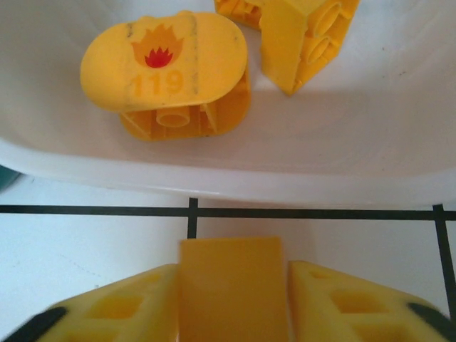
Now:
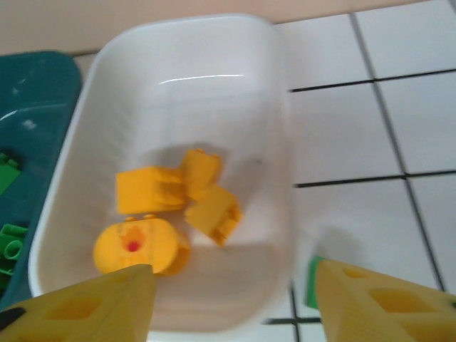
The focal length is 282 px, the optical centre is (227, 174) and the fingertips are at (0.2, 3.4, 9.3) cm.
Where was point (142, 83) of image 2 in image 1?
out of view
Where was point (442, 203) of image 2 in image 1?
out of view
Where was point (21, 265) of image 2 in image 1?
out of view
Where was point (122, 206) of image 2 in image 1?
out of view
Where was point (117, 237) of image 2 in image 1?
[125, 45]
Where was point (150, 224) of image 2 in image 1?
[191, 20]
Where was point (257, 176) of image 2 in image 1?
out of view
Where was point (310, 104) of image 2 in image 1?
out of view
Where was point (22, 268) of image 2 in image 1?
out of view
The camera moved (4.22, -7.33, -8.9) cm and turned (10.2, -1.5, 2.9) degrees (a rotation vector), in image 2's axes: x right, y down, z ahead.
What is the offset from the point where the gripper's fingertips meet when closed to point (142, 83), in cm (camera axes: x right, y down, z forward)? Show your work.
Same point in image 1: out of view, so can't triangulate
Estimated depth ≈ 29.0 cm
Right of the camera = (x - centre x) · depth / focal length = (142 - 227) · 29.0 / 282 = -8.7 cm
Down from the camera = (y - centre y) · depth / focal length = (83 - 174) · 29.0 / 282 = -9.4 cm
Offset = (right, down, depth) - fingertips = (-8.7, -9.4, 29.0) - (0.2, 3.4, 9.3) = (-8.9, -12.8, 19.7) cm
Would closing now pinch that exact spot? no
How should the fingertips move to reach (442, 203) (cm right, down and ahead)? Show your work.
Same point in image 1: out of view, so can't triangulate
Estimated depth ≈ 21.0 cm
Right of the camera ≈ 16.2 cm
Down from the camera ≈ 2.2 cm
Offset = (right, down, depth) - fingertips = (16.2, 2.2, 21.0) - (0.2, 3.4, 9.3) = (16.0, -1.2, 11.7) cm
Would closing now pinch that exact spot? no
